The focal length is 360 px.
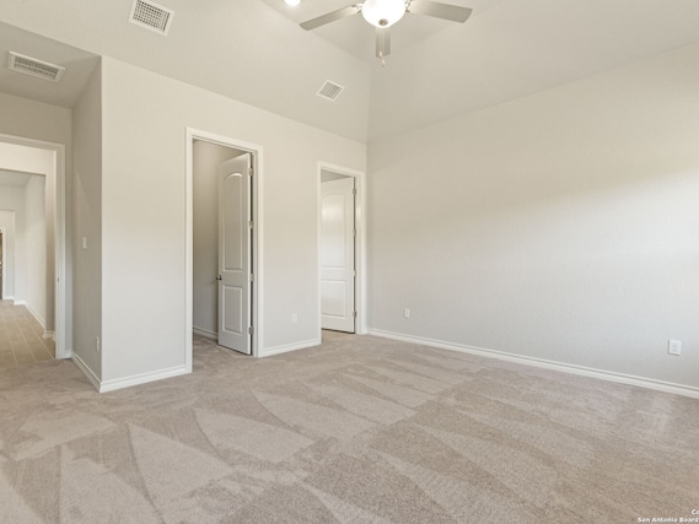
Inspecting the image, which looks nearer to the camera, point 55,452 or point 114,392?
point 55,452

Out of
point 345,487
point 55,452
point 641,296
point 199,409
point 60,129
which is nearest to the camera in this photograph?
point 345,487

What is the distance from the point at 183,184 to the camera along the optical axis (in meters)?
3.44

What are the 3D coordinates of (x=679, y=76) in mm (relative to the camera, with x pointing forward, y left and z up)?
(2944, -2713, 1521)

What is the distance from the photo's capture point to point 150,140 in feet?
10.6

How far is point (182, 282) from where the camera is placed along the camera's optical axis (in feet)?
11.3

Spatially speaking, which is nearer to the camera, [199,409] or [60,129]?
[199,409]

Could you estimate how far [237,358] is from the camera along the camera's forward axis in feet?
13.1

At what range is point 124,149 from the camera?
3078mm

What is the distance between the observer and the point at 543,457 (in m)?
2.01

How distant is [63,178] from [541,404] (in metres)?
5.15

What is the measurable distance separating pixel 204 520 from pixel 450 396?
1.97 meters

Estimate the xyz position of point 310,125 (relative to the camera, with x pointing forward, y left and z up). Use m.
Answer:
(4.53, 0.50, 1.72)

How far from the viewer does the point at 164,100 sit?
130 inches

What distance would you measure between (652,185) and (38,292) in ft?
30.2

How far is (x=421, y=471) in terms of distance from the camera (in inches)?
73.0

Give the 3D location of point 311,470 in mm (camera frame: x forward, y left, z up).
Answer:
(1861, 198, -1084)

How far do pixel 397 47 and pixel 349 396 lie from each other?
11.5 feet

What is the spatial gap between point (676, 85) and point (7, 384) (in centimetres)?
624

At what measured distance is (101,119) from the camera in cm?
298

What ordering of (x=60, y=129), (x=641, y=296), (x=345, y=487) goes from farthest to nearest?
(x=60, y=129) → (x=641, y=296) → (x=345, y=487)

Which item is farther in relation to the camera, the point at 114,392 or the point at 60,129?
the point at 60,129

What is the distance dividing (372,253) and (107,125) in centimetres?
340
